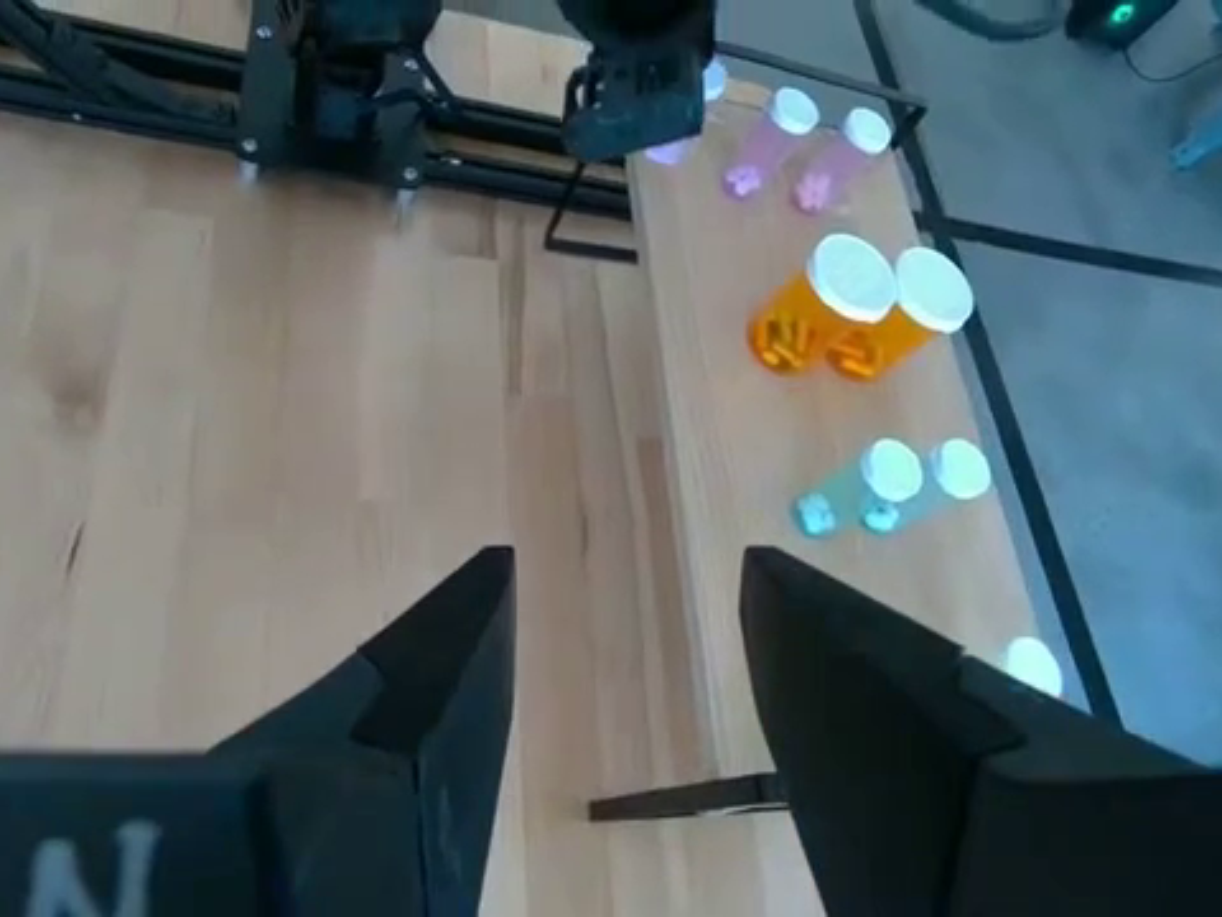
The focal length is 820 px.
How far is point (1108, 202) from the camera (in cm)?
256.6
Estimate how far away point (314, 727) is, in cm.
6.1
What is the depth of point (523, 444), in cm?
54.3
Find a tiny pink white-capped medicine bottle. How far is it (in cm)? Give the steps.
Location: (785, 123)
Opposite edges: (736, 197), (804, 96)
Span in the image = sqrt((804 - 736)**2 + (197 - 96)**2) = 122 px
Real span ~ 6.5 cm
Depth = focal length * real span / span in the image = 820 * 6.5 / 122 = 43.7 cm
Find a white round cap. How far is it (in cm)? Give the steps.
Location: (961, 469)
Opposite edges: (938, 447), (984, 493)
Span in the image = sqrt((984 - 938)**2 + (493 - 447)**2) = 65 px
Real span ~ 3.0 cm
Depth = focal length * real span / span in the image = 820 * 3.0 / 65 = 37.8 cm
